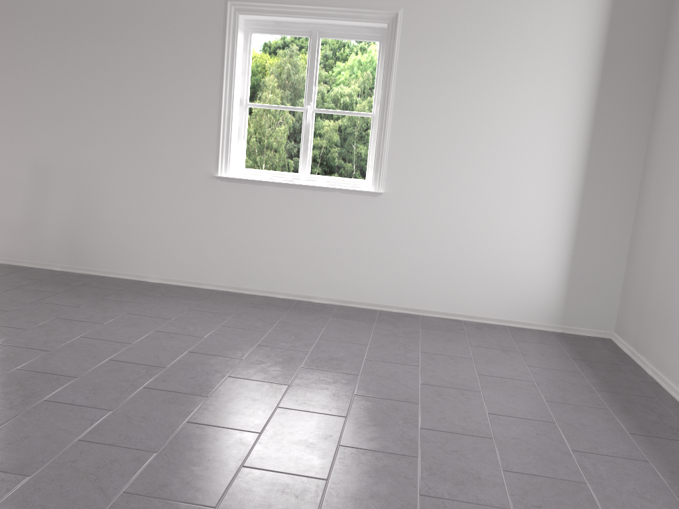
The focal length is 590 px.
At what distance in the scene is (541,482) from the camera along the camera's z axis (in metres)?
2.10

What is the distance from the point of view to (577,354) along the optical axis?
3.67 metres

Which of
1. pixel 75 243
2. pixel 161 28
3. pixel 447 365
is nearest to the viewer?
pixel 447 365

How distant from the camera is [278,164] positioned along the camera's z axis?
4.46 metres

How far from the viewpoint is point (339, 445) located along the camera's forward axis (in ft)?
7.33

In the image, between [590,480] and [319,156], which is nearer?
[590,480]

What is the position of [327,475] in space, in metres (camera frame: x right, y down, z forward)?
(-0.04, 0.76, 2.01)

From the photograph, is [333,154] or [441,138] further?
[333,154]

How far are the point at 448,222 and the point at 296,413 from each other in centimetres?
212

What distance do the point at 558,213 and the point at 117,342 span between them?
2.93 m

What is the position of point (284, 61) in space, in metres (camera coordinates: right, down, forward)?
(-0.41, -1.43, 4.34)

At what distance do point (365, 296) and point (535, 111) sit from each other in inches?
68.4

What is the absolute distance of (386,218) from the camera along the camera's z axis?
13.8 feet

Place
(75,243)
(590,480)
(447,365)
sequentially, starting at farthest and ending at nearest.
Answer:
(75,243) > (447,365) > (590,480)

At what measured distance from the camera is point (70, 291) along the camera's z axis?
13.3ft

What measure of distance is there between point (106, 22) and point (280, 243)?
2.04 metres

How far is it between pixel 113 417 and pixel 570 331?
312 centimetres

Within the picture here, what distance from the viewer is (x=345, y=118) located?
4.34 metres

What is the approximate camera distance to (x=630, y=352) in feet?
12.3

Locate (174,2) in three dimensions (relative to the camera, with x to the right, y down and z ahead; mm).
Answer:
(-1171, -1793, 4178)

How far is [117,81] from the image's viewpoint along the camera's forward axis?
432cm

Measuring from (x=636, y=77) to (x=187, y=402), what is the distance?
341 centimetres

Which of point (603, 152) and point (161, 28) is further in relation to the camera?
point (161, 28)
